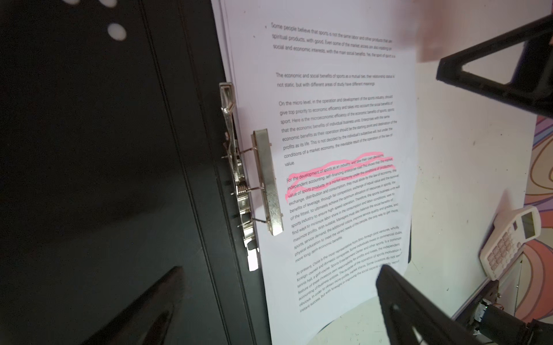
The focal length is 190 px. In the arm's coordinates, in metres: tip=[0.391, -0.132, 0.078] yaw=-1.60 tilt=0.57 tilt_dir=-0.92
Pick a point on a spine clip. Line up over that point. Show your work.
Spine clip: at (267, 181)
Going straight down, the gripper lands at: (238, 230)
Error right in the picture ≈ 0.014 m
Error up in the picture ≈ 0.038 m
Picture right, in the arm's axes = (cos(yaw), sin(yaw)) = (cos(-1.60), sin(-1.60)) = (-0.029, -1.000)
Picture up, in the arm's axes = (-sin(yaw), cos(yaw)) = (1.000, -0.029)
Move = error right × picture right + error up × picture up = 0.014 × (-0.029, -1.000) + 0.038 × (1.000, -0.029) = (0.038, -0.015) m
New position = tip + move = (0.391, -0.132) + (0.038, -0.015) = (0.429, -0.147) m
Distance to move = √(0.038² + (-0.015)²) = 0.041 m
Lined up before the move (within 0.02 m)? 0.041 ≥ 0.02, so no
